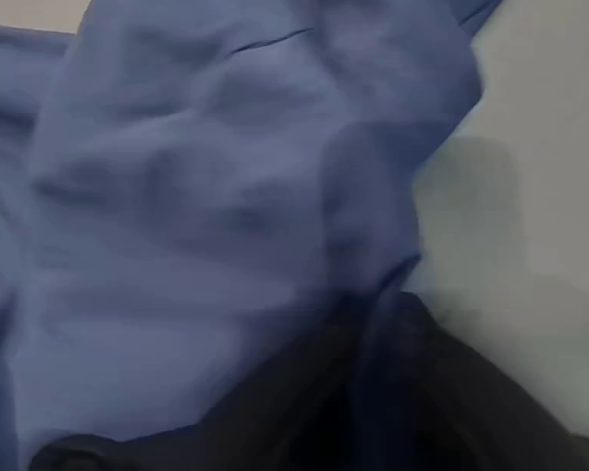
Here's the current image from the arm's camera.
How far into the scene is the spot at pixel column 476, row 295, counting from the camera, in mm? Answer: Approximately 122mm
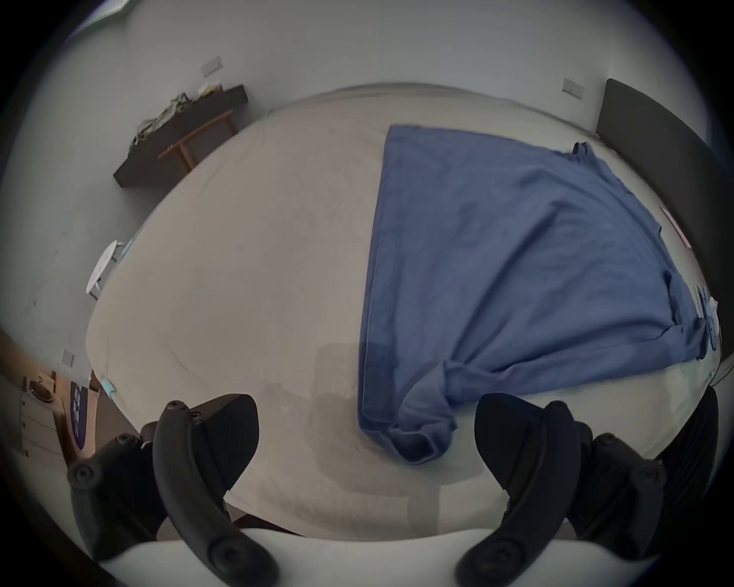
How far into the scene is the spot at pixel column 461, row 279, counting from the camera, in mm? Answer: Approximately 165mm
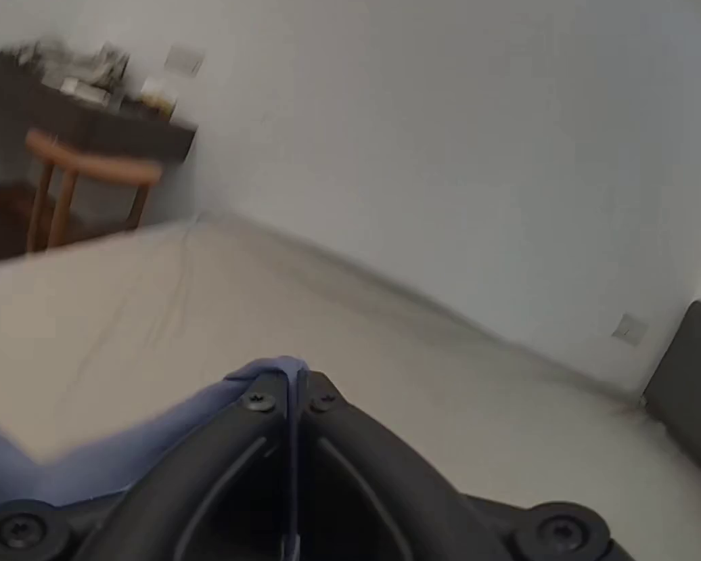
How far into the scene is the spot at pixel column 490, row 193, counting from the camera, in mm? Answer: Approximately 1336mm
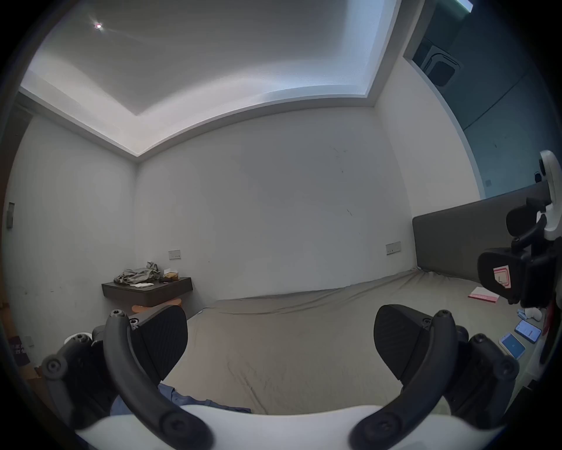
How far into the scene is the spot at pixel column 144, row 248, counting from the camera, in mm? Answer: Approximately 1602mm
